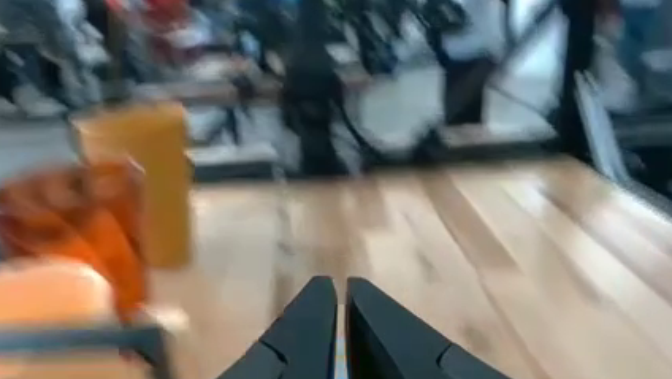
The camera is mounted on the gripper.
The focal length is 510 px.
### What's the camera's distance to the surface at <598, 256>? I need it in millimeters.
500 mm

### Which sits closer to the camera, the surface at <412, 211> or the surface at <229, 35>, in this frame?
the surface at <412, 211>

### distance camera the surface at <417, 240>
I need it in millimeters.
556 mm

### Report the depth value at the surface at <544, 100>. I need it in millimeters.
796 mm

